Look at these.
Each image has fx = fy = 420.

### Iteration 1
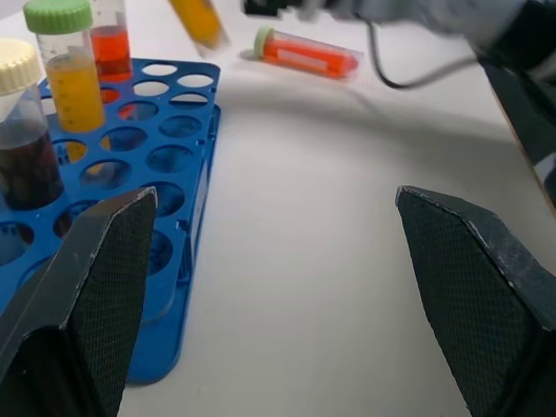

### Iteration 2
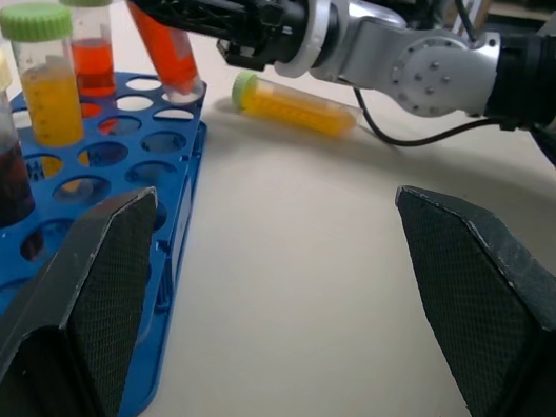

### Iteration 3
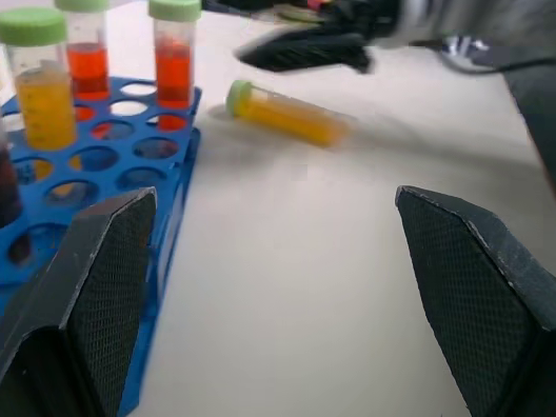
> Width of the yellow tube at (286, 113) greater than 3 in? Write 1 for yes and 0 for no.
0
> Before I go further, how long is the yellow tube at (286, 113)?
4.3 in
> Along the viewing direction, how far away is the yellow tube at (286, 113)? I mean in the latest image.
14.6 in
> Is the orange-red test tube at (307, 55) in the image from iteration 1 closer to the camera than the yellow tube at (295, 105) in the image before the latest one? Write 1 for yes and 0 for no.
0
